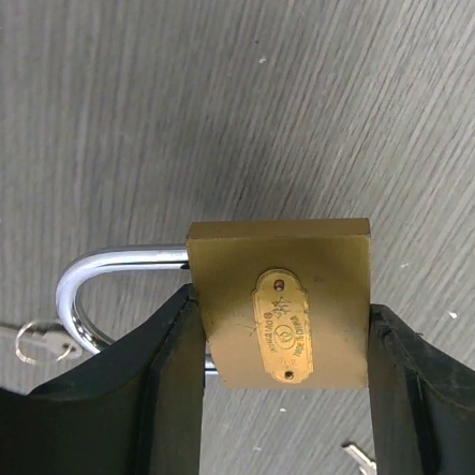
(1) Which of the key @ (53, 340) or the brass padlock @ (280, 272) could be slid left, as the camera sees it, without getting any closer to the other?
Solution: The key
(2) Is the key @ (53, 340) in the direction the gripper goes when it moves left in the camera image?
Solution: Yes
(3) When painting this scene from back to front, would the brass padlock @ (280, 272) be painted after the key @ (53, 340)?
Solution: Yes
